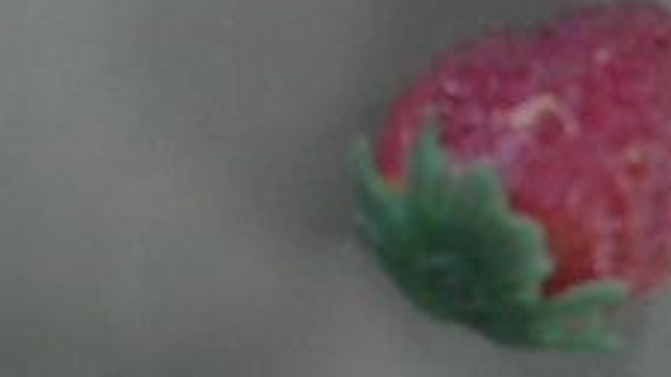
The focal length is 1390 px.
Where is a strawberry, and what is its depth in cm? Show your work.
Position in the image: (524, 170)
Edges: (521, 31), (521, 345)
Size in pixels = 345 - 31 = 314 px
Actual size ~ 2.9 cm
Distance = focal length * actual size / size in pixels = 1390 * 2.9 / 314 = 12.8 cm
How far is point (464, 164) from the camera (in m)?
0.124
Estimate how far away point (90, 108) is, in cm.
14.2
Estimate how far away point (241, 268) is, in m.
0.152
